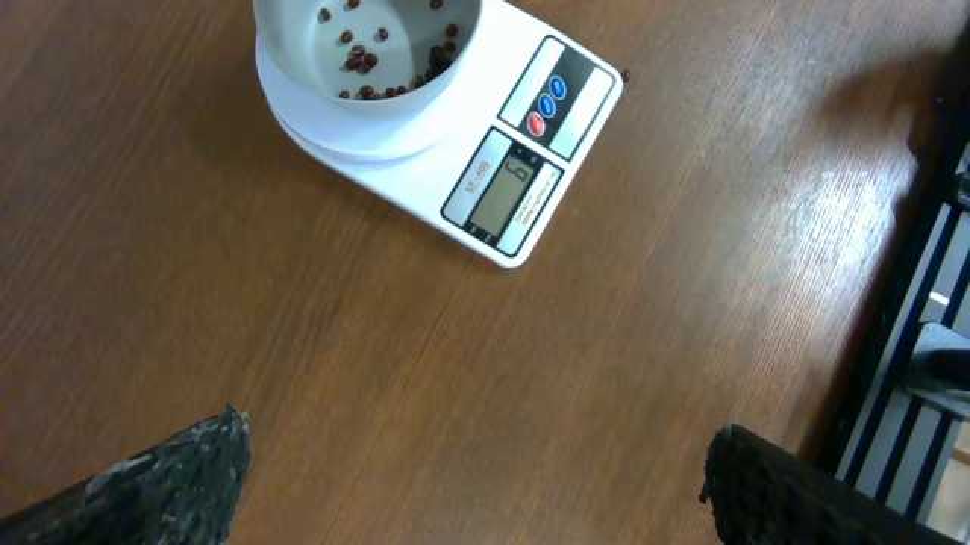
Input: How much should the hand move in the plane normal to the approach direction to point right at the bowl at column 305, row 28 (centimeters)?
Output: To line the gripper up with the bowl at column 305, row 28 in its own frame, it should move 10.7 cm to the left and 7.6 cm up.
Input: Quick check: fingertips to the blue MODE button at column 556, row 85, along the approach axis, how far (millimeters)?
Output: 272 mm or so.
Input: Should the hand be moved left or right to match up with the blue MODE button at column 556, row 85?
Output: The answer is right.
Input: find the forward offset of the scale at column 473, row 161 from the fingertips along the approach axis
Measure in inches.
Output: 9.5 in or so.
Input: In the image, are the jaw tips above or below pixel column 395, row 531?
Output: The jaw tips appear above pixel column 395, row 531 in the image.
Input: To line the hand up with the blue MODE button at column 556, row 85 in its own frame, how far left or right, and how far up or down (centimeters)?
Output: The gripper should go 4.7 cm to the right and 4.1 cm up.
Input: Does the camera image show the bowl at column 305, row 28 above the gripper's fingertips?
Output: Yes.
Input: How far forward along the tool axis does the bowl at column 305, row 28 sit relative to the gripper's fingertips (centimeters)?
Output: Estimated 25.4 cm.
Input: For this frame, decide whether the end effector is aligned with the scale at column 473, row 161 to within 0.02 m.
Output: Yes.
